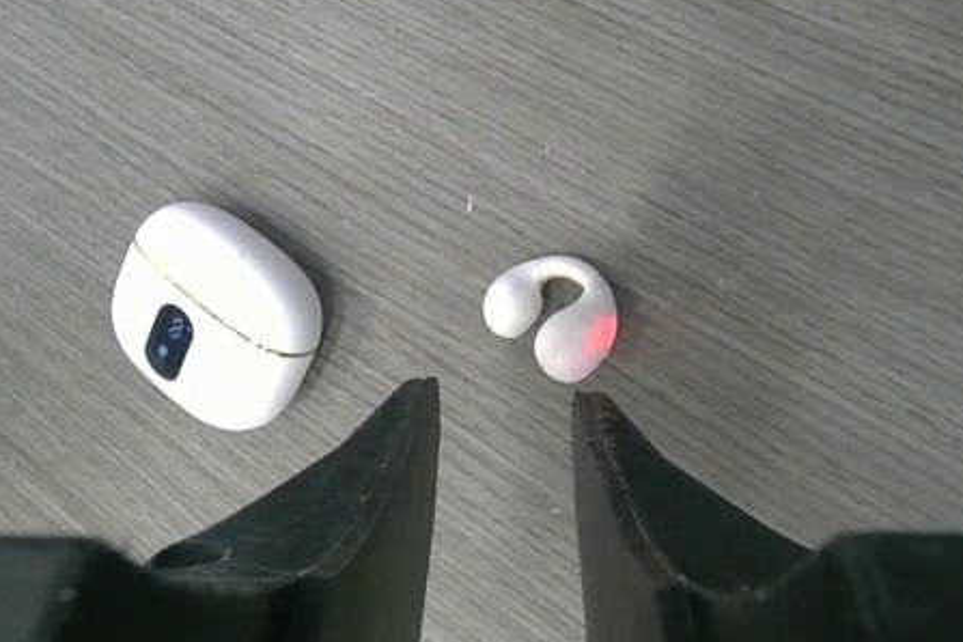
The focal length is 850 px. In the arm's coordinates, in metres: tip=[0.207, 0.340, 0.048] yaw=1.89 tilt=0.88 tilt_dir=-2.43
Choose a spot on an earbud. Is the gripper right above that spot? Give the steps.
Earbud: pixel (578, 337)
Where the gripper would land: (568, 388)
Gap right in the picture: about 0.006 m
Gap up in the picture: about 0.013 m
Picture right, in the arm's axes = (cos(yaw), sin(yaw)) = (cos(1.89), sin(1.89)) = (-0.314, 0.949)
Picture up, in the arm's axes = (-sin(yaw), cos(yaw)) = (-0.949, -0.314)
Move = gap right * picture right + gap up * picture up = 0.006 * (-0.314, 0.949) + 0.013 * (-0.949, -0.314) = (-0.014, 0.002) m
New position = tip + move = (0.207, 0.340) + (-0.014, 0.002) = (0.193, 0.342) m
Distance to move = sqrt((-0.014)^2 + 0.002^2) = 0.014 m
Lined up (within 0.02 m)? 0.014 < 0.02, so yes
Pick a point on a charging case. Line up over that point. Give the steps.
Charging case: pixel (214, 309)
Where the gripper would land: (568, 388)
Gap right in the picture: about -0.076 m
Gap up in the picture: about 0.016 m
Picture right, in the arm's axes = (cos(yaw), sin(yaw)) = (cos(1.89), sin(1.89)) = (-0.314, 0.949)
Picture up, in the arm's axes = (-sin(yaw), cos(yaw)) = (-0.949, -0.314)
Move = gap right * picture right + gap up * picture up = -0.076 * (-0.314, 0.949) + 0.016 * (-0.949, -0.314) = (0.009, -0.077) m
New position = tip + move = (0.207, 0.340) + (0.009, -0.077) = (0.216, 0.263) m
Distance to move = sqrt(0.009^2 + (-0.077)^2) = 0.078 m
Lined up before the move (within 0.02 m)? 0.078 >= 0.02, so no
